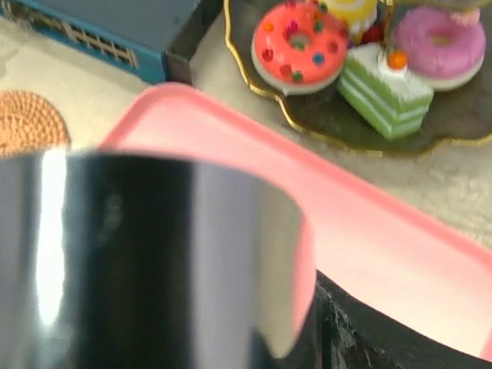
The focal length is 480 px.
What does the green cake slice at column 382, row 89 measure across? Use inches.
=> 1.5 inches
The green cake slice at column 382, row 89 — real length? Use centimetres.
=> 6.9 centimetres
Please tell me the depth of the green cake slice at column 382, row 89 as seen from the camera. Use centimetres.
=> 32.3 centimetres
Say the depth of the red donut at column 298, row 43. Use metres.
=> 0.336 metres
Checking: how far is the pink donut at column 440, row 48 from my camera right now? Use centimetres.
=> 34.5 centimetres
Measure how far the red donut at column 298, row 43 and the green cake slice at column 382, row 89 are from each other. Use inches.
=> 2.6 inches
